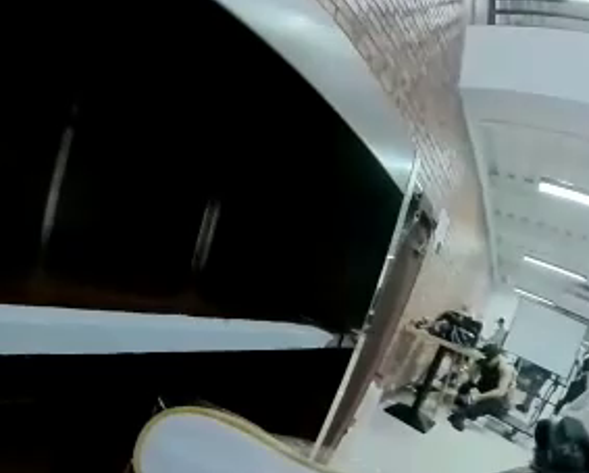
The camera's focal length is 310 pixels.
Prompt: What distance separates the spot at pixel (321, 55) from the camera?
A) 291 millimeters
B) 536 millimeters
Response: A) 291 millimeters

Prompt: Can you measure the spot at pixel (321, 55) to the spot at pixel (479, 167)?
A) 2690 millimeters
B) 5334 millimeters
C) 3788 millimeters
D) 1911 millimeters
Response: C) 3788 millimeters

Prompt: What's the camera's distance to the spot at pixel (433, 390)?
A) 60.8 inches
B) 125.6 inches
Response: B) 125.6 inches

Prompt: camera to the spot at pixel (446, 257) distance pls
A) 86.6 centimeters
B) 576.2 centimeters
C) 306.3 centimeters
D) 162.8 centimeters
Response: C) 306.3 centimeters

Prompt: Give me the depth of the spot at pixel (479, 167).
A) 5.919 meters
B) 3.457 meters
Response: B) 3.457 meters

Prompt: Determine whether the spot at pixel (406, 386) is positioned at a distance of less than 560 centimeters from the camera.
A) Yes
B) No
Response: A) Yes

